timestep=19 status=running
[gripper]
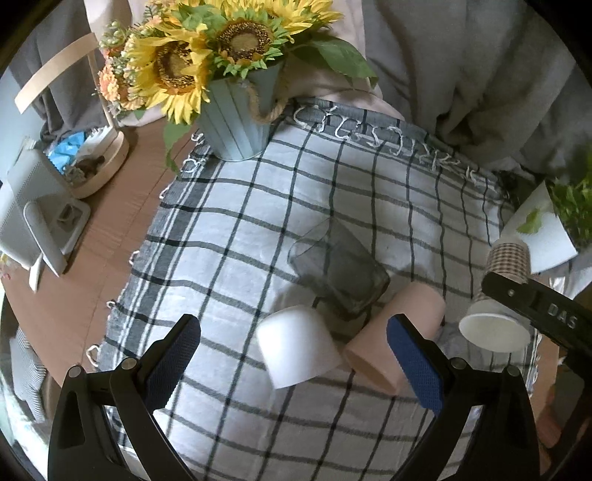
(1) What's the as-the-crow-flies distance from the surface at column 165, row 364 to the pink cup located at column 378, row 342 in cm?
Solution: 16.5
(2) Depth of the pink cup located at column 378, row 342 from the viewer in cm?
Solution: 17.5
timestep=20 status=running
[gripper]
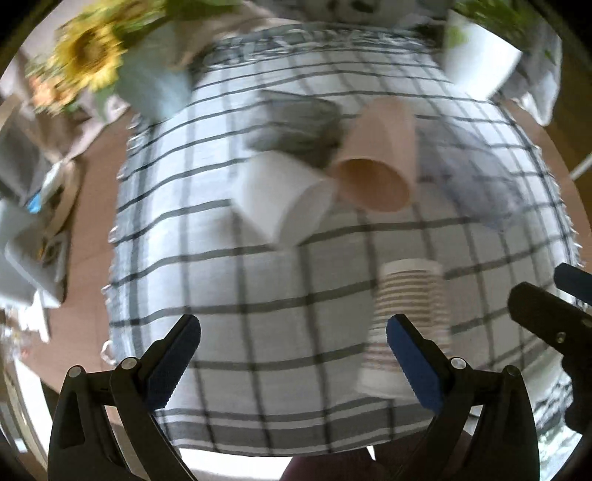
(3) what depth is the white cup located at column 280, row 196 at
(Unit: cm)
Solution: 14.9
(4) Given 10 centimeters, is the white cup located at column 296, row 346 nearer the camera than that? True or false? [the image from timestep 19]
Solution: False
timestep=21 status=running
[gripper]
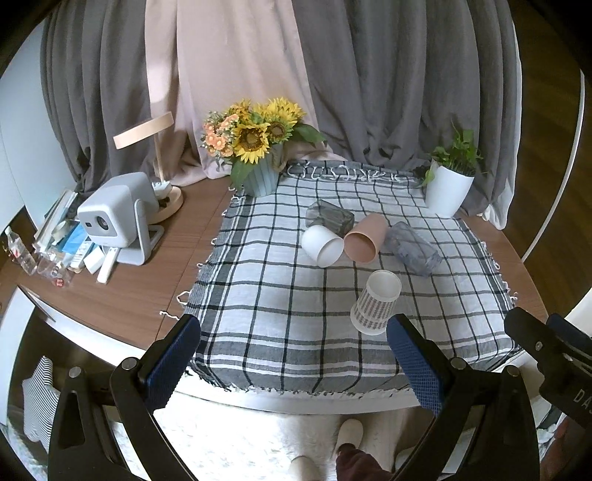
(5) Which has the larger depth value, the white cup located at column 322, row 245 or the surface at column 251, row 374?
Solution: white cup located at column 322, row 245
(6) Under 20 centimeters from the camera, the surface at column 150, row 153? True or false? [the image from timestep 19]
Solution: False
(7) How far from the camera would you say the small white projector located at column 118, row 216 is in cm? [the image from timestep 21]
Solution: 35.5
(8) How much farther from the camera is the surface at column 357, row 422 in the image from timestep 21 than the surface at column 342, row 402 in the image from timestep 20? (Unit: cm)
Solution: 60.9
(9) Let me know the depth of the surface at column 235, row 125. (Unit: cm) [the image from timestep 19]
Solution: 25.5
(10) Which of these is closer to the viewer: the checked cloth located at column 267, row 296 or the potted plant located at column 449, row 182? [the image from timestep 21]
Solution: checked cloth
